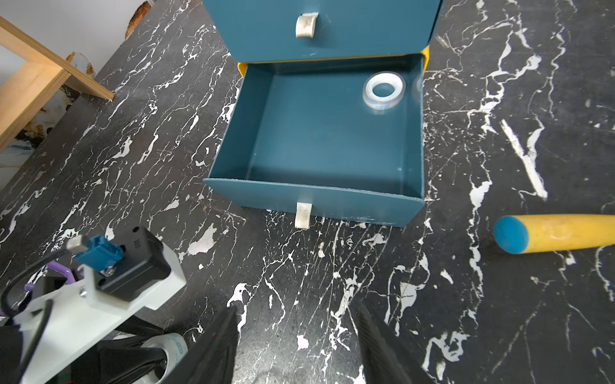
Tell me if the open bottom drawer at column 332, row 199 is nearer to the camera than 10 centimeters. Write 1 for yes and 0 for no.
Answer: 0
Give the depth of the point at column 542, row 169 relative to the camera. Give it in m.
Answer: It's roughly 0.194 meters from the lens.
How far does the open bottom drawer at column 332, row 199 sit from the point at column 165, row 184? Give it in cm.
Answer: I get 25.0 centimeters.
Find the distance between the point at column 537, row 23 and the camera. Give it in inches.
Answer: Around 9.9 inches.
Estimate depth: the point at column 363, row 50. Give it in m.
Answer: Around 0.185 meters.
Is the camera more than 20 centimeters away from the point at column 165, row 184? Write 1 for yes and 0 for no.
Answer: 1
